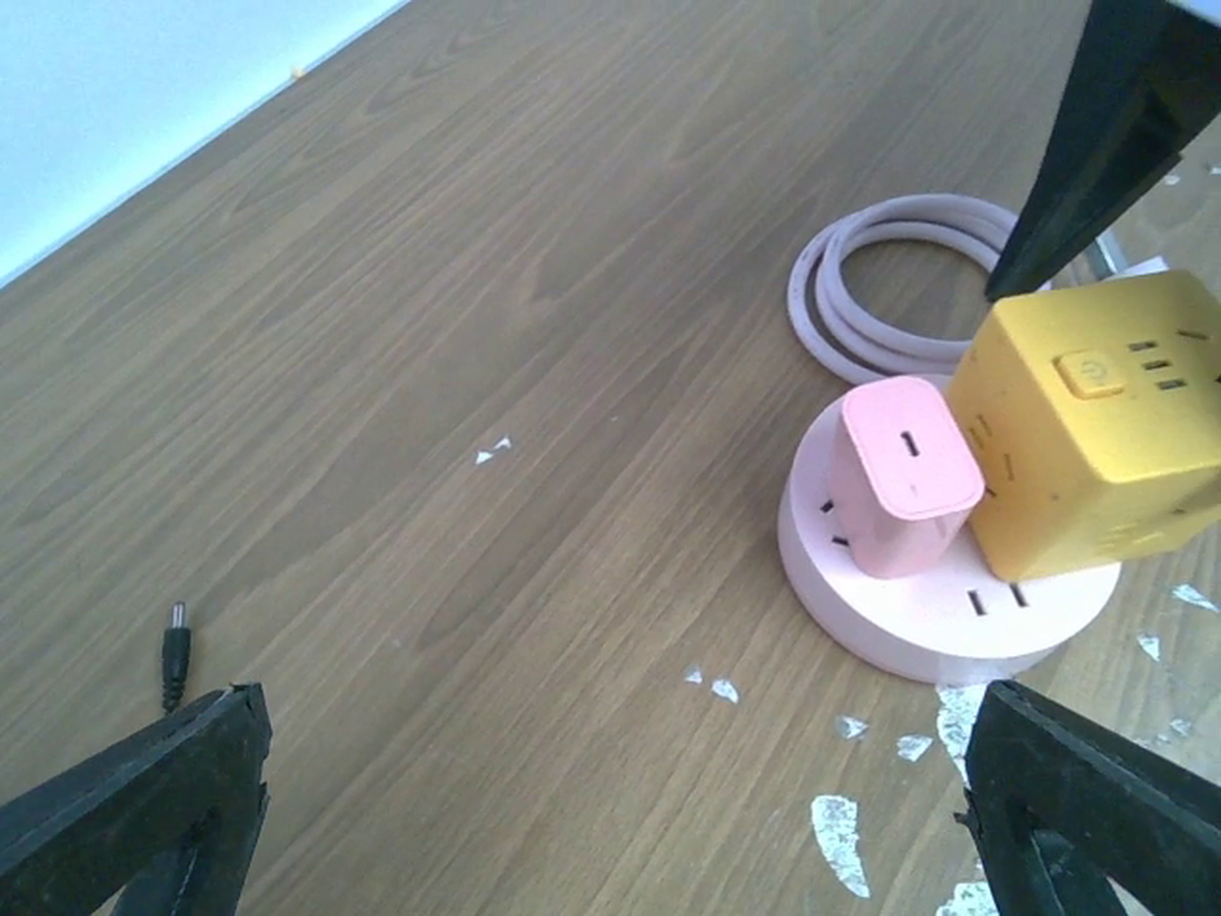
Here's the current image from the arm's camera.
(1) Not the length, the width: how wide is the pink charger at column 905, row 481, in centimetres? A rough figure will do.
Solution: Approx. 4 centimetres.
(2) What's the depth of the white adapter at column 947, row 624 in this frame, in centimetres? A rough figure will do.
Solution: Approx. 21 centimetres.
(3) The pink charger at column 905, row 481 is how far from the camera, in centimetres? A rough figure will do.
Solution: Approx. 19 centimetres.
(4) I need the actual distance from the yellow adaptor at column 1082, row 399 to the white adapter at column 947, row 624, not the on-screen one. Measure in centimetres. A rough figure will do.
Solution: Approx. 7 centimetres.
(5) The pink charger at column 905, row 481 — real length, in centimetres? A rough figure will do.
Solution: Approx. 6 centimetres.
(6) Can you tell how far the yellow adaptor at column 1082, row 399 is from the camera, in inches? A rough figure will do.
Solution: Approx. 7 inches.
